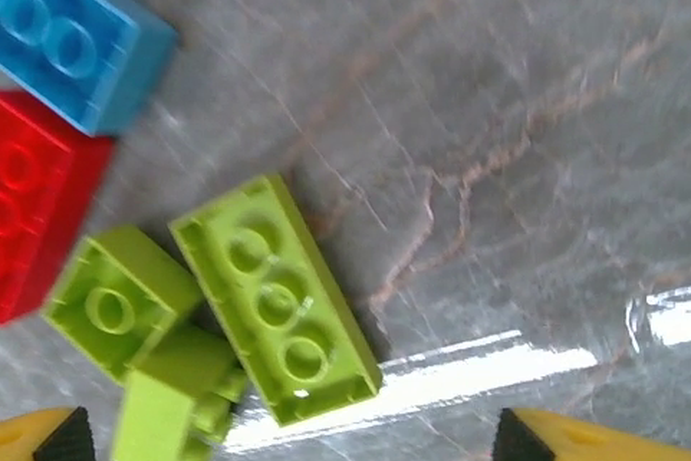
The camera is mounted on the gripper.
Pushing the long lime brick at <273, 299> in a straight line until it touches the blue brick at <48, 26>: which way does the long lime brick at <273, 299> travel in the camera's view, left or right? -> Left.
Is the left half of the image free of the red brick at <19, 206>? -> No.
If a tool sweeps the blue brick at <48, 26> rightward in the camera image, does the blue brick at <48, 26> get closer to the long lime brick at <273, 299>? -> Yes.
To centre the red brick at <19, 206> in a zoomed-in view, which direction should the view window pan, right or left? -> Left.
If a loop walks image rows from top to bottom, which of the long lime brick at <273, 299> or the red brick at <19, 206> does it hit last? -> The long lime brick.
